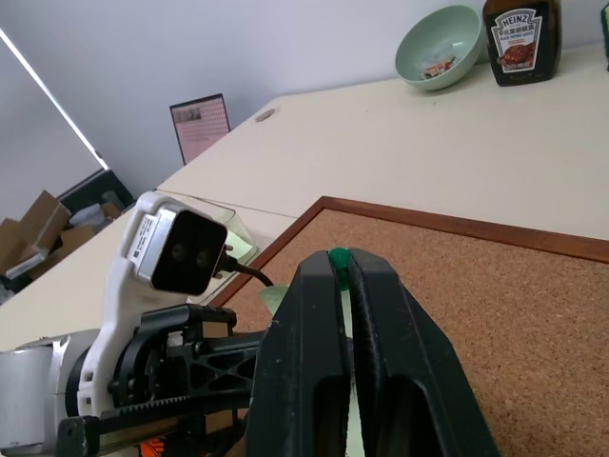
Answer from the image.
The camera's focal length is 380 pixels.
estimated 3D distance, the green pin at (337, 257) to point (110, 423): 9.6 centimeters
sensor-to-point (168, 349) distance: 16.0 centimeters
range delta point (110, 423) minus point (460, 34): -43.0 centimeters
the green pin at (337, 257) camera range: 9.2 centimeters
